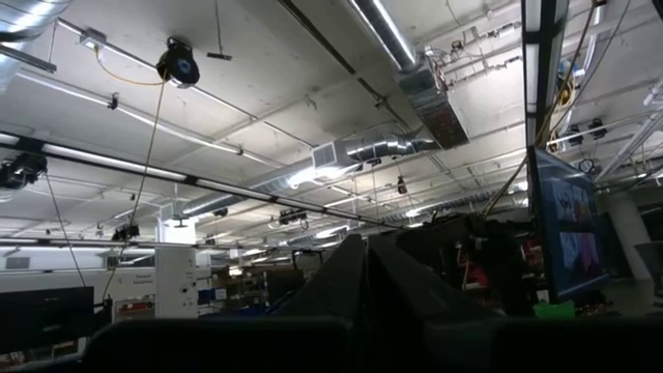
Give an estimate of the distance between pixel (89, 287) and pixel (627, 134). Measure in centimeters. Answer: About 561.6cm.
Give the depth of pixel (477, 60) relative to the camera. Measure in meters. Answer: That's 2.739m.
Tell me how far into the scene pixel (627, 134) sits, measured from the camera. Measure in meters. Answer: Depth: 3.804m.
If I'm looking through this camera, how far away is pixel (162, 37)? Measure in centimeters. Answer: Somewhere near 231.1cm.
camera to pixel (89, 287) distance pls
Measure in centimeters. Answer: 262.3cm.
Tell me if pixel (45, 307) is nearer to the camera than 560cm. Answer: Yes.
